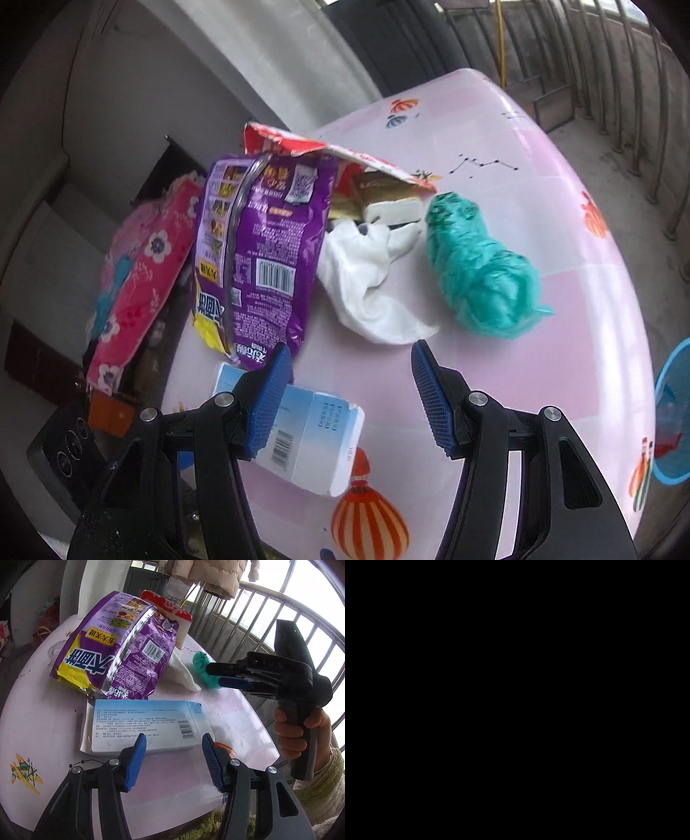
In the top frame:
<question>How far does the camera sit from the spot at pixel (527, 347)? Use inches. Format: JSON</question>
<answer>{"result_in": 4.5}</answer>
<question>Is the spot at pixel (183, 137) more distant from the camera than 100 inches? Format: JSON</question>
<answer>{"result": false}</answer>
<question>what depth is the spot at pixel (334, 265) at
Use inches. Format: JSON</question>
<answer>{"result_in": 6.6}</answer>
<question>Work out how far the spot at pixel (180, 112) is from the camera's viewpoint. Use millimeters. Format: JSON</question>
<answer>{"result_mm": 1381}</answer>
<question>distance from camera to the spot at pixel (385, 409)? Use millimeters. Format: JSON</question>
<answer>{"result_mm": 142}</answer>
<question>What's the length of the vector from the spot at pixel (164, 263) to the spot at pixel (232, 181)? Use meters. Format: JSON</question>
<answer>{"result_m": 1.948}</answer>
